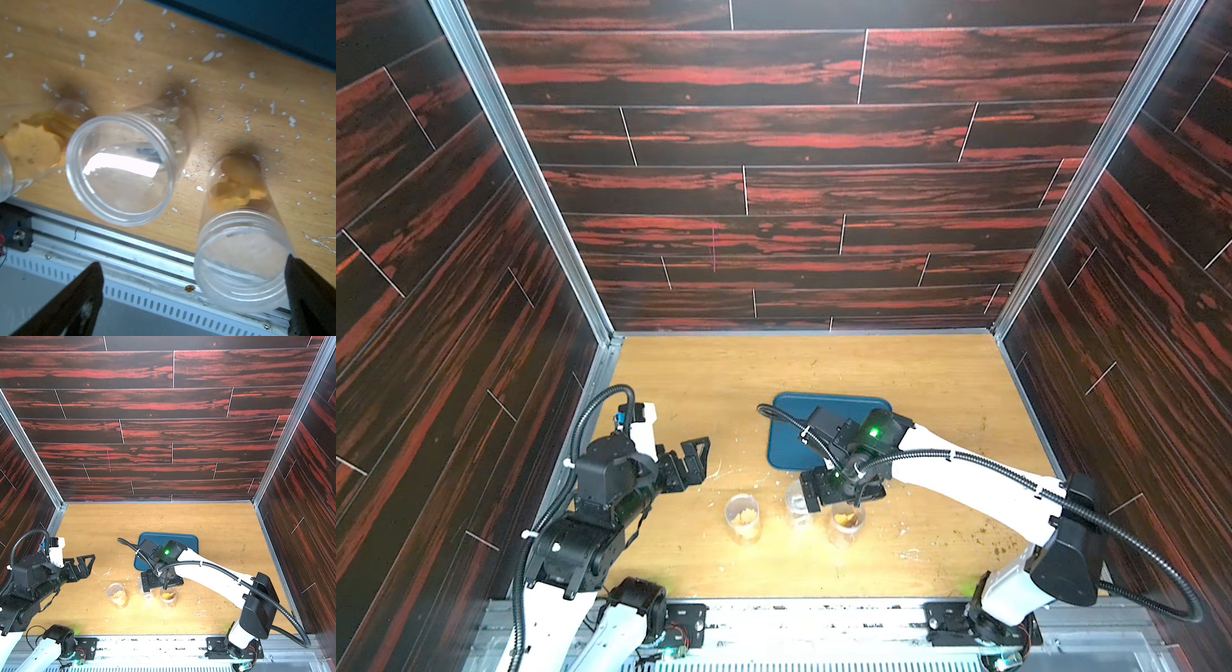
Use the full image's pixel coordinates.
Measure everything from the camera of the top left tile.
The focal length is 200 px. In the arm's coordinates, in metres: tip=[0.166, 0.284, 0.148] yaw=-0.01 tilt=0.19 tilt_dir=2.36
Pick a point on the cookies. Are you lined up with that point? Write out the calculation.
Cookies: pixel (235, 183)
Going straight down, the gripper lands at: (211, 164)
Offset right in the picture ≈ 0.023 m
Offset up in the picture ≈ 0.007 m, ignoring height (the point only appears below the landing spot because of the viewpoint)
Picture right, in the arm's axes = (cos(yaw), sin(yaw)) = (cos(-0.01), sin(-0.01)) = (1.000, -0.010)
Picture up, in the arm's axes = (-sin(yaw), cos(yaw)) = (0.010, 1.000)
Move = offset right · picture right + offset up · picture up = 0.023 · (1.000, -0.010) + 0.007 · (0.010, 1.000) = (0.023, 0.007) m
Target = tip + move = (0.166, 0.284) + (0.023, 0.007) = (0.189, 0.291) m
Distance to move = √(0.023² + 0.007²) = 0.024 m
Lined up (within 0.02 m)? 0.024 ≥ 0.02, so no
